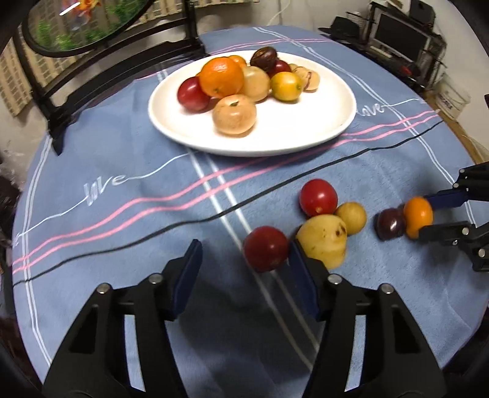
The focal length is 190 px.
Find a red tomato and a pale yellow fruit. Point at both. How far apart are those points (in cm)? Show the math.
Red tomato: at (266, 249), depth ≈ 10.9 cm
Pale yellow fruit: at (322, 240), depth ≈ 10.4 cm
Offset in the image plane ≈ 3.4 cm
Depth offset = 10.9 − 10.4 = 0.5 cm
Total distance = √(offset in the image plane² + depth offset²) = √(3.4² + 0.5²) = 3.4 cm
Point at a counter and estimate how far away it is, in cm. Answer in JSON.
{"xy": [122, 232], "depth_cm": 13.8}
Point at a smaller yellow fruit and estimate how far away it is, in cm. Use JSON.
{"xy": [351, 218], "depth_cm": 12.3}
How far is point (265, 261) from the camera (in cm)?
10.9
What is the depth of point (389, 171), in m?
0.157
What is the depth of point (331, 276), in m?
0.074
